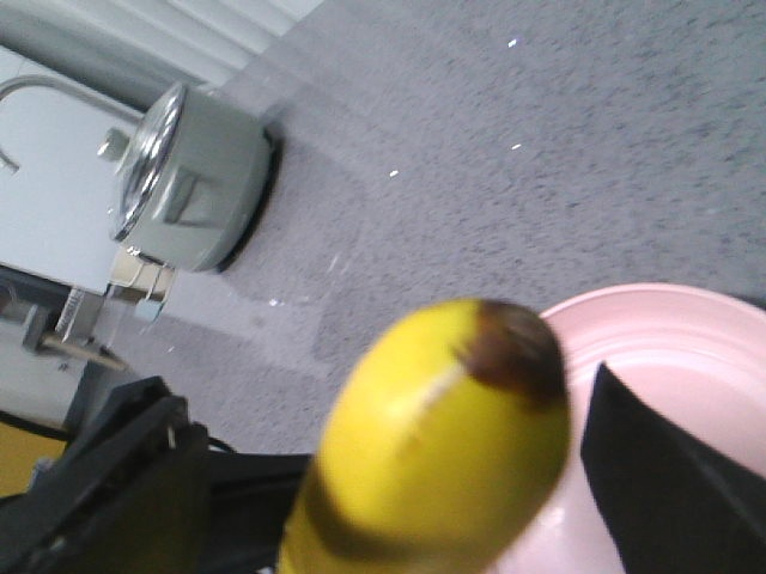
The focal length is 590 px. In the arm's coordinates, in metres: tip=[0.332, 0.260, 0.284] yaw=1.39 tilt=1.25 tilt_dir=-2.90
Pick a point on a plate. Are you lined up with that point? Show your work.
Plate: at (685, 346)
Going straight down, the gripper lands at: (394, 434)
Offset right in the picture ≈ -0.003 m
Offset up in the picture ≈ 0.082 m
Picture right, in the arm's axes = (cos(yaw), sin(yaw)) = (cos(1.39), sin(1.39)) = (0.180, 0.984)
Picture up, in the arm's axes = (-sin(yaw), cos(yaw)) = (-0.984, 0.180)
Move = offset right · picture right + offset up · picture up = -0.003 · (0.180, 0.984) + 0.082 · (-0.984, 0.180) = (-0.081, 0.012) m
New position = tip + move = (0.332, 0.260) + (-0.081, 0.012) = (0.251, 0.272) m
Length of the move = √((-0.081)² + 0.012²) = 0.082 m
Lined up (within 0.02 m)? 0.082 ≥ 0.02, so no
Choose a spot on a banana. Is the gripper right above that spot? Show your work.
Banana: at (439, 457)
Going straight down, the gripper lands at: (394, 434)
Offset right in the picture ≈ 0.021 m
Offset up in the picture ≈ -0.013 m
Picture right, in the arm's axes = (cos(yaw), sin(yaw)) = (cos(1.39), sin(1.39)) = (0.180, 0.984)
Picture up, in the arm's axes = (-sin(yaw), cos(yaw)) = (-0.984, 0.180)
Move = offset right · picture right + offset up · picture up = 0.021 · (0.180, 0.984) + (-0.013) · (-0.984, 0.180) = (0.017, 0.018) m
New position = tip + move = (0.332, 0.260) + (0.017, 0.018) = (0.349, 0.278) m
Length of the move = √(0.017² + 0.018²) = 0.025 m
Lined up (within 0.02 m)? 0.025 ≥ 0.02, so no
